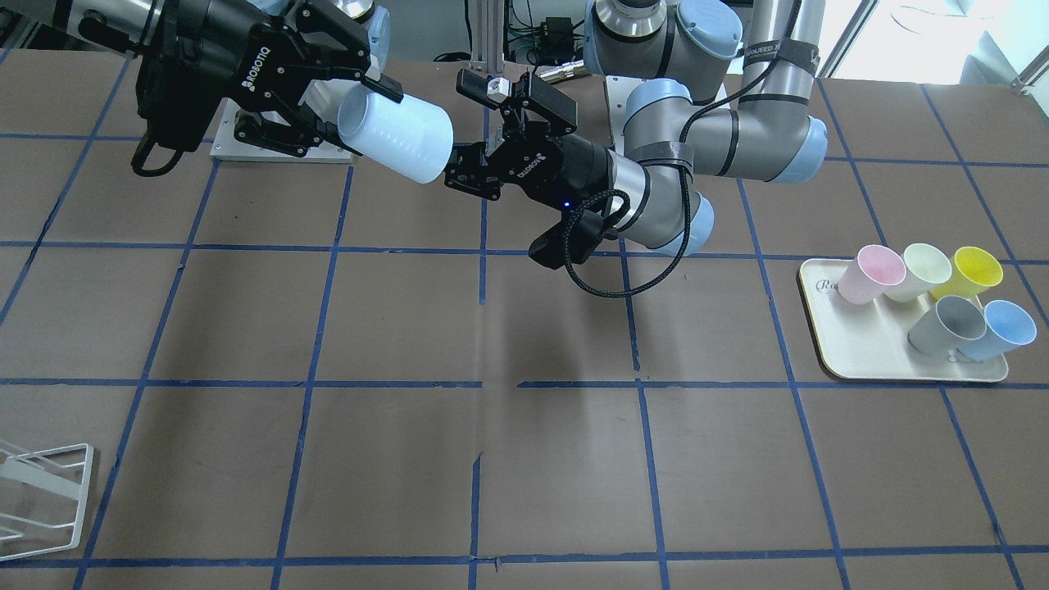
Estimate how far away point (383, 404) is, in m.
0.830
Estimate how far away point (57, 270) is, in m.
0.913
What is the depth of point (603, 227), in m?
0.502
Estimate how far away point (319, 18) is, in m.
0.422
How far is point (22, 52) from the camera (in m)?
1.158
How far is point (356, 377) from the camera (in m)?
0.848
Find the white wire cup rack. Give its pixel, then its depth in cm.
(63, 473), 75.5 cm
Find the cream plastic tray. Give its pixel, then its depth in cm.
(869, 340), 91.4 cm
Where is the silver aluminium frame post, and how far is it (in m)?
(488, 29), 1.109 m
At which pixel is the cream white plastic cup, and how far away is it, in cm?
(926, 267), 93.1 cm
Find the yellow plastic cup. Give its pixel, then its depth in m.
(974, 270), 0.932 m
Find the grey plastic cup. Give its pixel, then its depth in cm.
(945, 327), 85.8 cm
